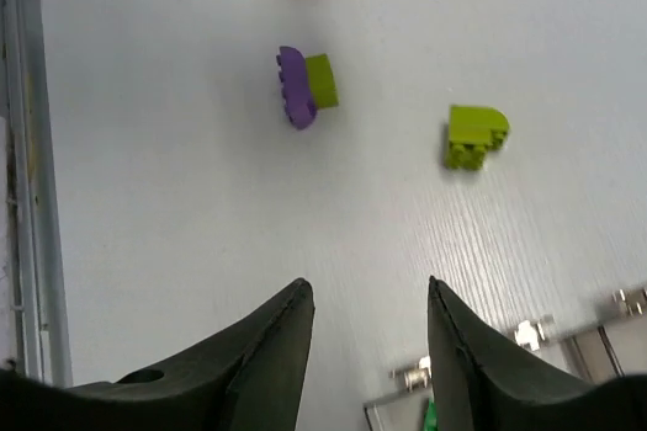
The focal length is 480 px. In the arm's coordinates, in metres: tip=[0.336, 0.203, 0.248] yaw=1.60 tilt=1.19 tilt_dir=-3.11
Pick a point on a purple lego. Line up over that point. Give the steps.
Purple lego: at (300, 106)
Going straight down, the gripper lands at: (387, 348)
Gap right in the picture: about -0.071 m
Gap up in the picture: about 0.187 m
Picture right, in the arm's axes = (cos(yaw), sin(yaw)) = (cos(1.60), sin(1.60)) = (-0.029, 1.000)
Picture up, in the arm's axes = (-sin(yaw), cos(yaw)) = (-1.000, -0.029)
Move = gap right * picture right + gap up * picture up = -0.071 * (-0.029, 1.000) + 0.187 * (-1.000, -0.029) = (-0.185, -0.076) m
New position = tip + move = (0.336, 0.203) + (-0.185, -0.076) = (0.151, 0.127) m
Distance to move = sqrt((-0.185)^2 + (-0.076)^2) = 0.200 m
Already lined up (within 0.02 m)? 0.200 >= 0.02, so no
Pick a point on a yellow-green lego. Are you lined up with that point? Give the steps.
Yellow-green lego: at (478, 128)
Going straight down, the gripper lands at: (387, 348)
Gap right in the picture: about 0.070 m
Gap up in the picture: about 0.158 m
Picture right, in the arm's axes = (cos(yaw), sin(yaw)) = (cos(1.60), sin(1.60)) = (-0.029, 1.000)
Picture up, in the arm's axes = (-sin(yaw), cos(yaw)) = (-1.000, -0.029)
Move = gap right * picture right + gap up * picture up = 0.070 * (-0.029, 1.000) + 0.158 * (-1.000, -0.029) = (-0.160, 0.065) m
New position = tip + move = (0.336, 0.203) + (-0.160, 0.065) = (0.176, 0.268) m
Distance to move = sqrt((-0.160)^2 + 0.065^2) = 0.173 m
Lined up (within 0.02 m)? 0.173 >= 0.02, so no
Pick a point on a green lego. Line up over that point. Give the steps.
Green lego: at (319, 69)
Going straight down, the gripper lands at: (387, 348)
Gap right in the picture: about -0.056 m
Gap up in the picture: about 0.220 m
Picture right, in the arm's axes = (cos(yaw), sin(yaw)) = (cos(1.60), sin(1.60)) = (-0.029, 1.000)
Picture up, in the arm's axes = (-sin(yaw), cos(yaw)) = (-1.000, -0.029)
Move = gap right * picture right + gap up * picture up = -0.056 * (-0.029, 1.000) + 0.220 * (-1.000, -0.029) = (-0.218, -0.062) m
New position = tip + move = (0.336, 0.203) + (-0.218, -0.062) = (0.118, 0.141) m
Distance to move = sqrt((-0.218)^2 + (-0.062)^2) = 0.227 m
Already lined up (within 0.02 m)? 0.227 >= 0.02, so no
